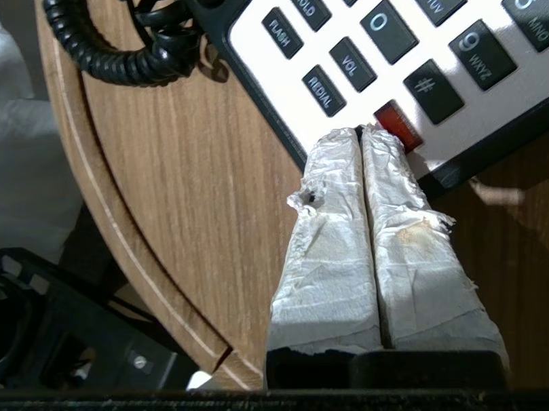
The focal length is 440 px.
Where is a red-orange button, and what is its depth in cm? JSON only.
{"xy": [399, 123], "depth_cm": 12.8}
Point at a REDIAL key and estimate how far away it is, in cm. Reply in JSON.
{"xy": [324, 90], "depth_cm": 13.7}
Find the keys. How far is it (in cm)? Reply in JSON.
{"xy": [401, 25], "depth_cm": 12.0}
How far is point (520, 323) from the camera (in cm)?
16.1
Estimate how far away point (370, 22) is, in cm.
12.4
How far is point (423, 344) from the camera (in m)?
0.071
